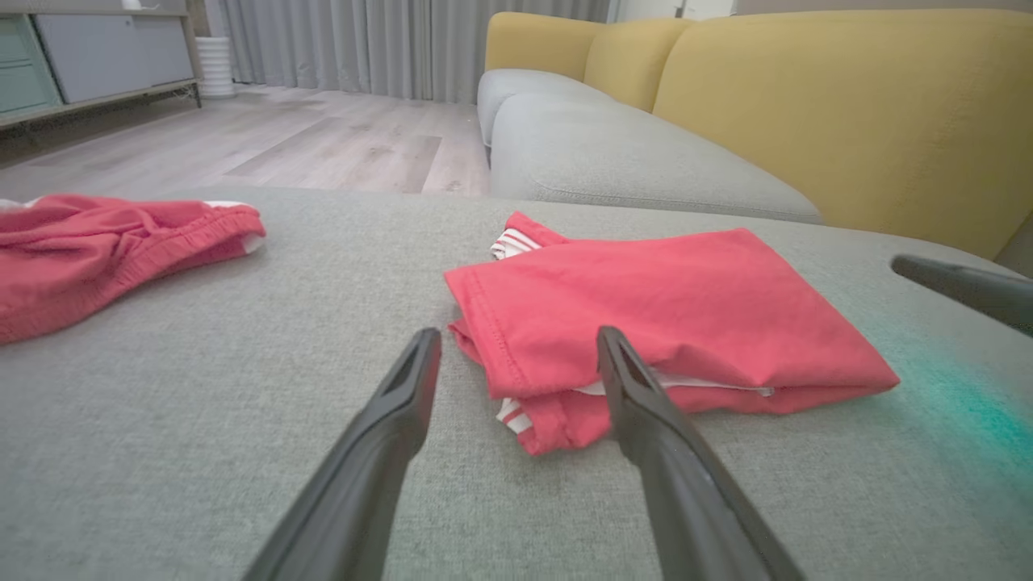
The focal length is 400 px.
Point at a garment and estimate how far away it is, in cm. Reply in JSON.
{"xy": [662, 314], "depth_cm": 20.4}
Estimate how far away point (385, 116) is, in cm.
252.6
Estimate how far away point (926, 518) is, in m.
0.160
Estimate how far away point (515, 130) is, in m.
0.948
